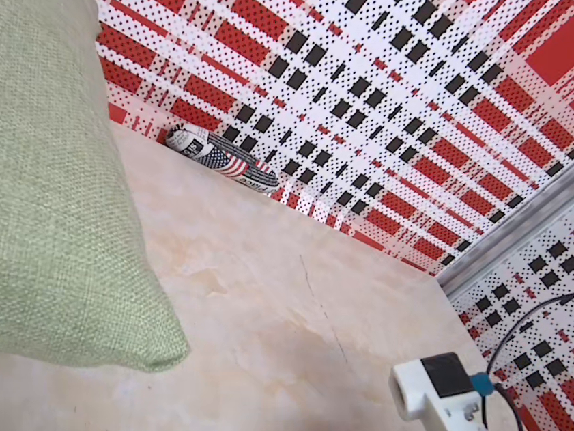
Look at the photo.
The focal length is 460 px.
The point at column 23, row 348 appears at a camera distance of 18 centimetres.
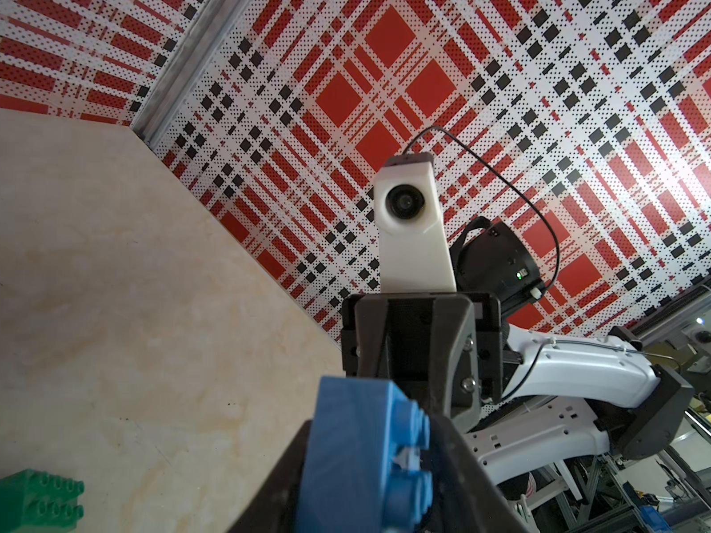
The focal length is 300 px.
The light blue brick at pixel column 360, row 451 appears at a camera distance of 7 centimetres.
